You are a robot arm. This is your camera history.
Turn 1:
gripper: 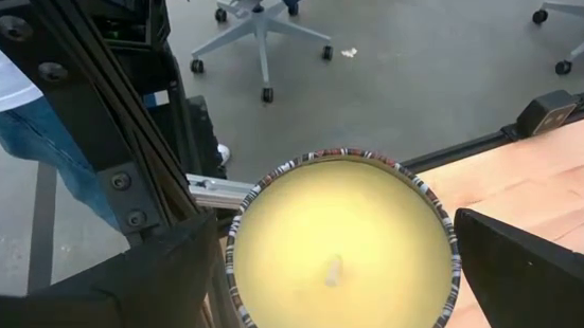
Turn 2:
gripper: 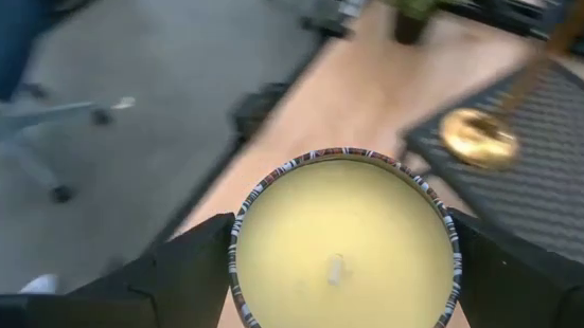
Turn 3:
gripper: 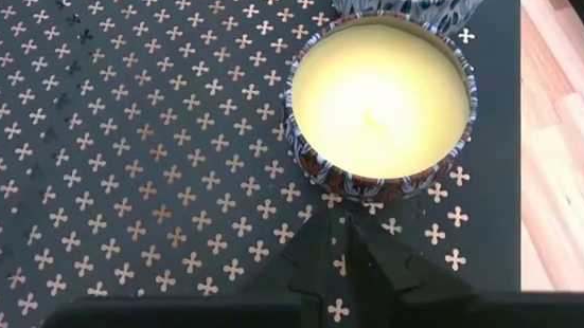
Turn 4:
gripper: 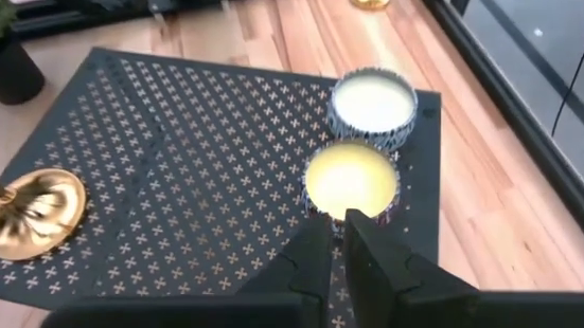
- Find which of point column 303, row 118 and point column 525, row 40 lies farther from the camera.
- Point column 525, row 40.
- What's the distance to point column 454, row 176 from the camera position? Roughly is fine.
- 0.4 meters.
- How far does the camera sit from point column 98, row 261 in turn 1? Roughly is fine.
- 1.2 meters.
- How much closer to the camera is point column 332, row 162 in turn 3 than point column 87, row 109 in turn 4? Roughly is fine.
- 0.2 meters.
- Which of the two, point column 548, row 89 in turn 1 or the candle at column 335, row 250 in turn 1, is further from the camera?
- Point column 548, row 89 in turn 1.
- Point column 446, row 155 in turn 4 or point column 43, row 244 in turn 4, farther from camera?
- Point column 446, row 155 in turn 4.
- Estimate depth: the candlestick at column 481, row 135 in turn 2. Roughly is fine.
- 0.3 meters.
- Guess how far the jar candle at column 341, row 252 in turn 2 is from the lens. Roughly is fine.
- 0.1 meters.
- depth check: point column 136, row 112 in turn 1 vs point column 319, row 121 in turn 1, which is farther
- Point column 319, row 121 in turn 1.
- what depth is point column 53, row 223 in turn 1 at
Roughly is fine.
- 1.3 meters.
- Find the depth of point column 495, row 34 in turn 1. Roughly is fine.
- 1.8 meters.
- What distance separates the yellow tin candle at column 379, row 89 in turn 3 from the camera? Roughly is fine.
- 0.1 meters.
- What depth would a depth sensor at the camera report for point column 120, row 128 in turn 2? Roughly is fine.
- 1.6 meters.
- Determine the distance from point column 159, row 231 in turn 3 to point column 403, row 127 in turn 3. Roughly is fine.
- 0.1 meters.
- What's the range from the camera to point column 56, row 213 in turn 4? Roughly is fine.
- 0.2 meters.
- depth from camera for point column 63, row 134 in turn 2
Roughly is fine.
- 1.6 meters.
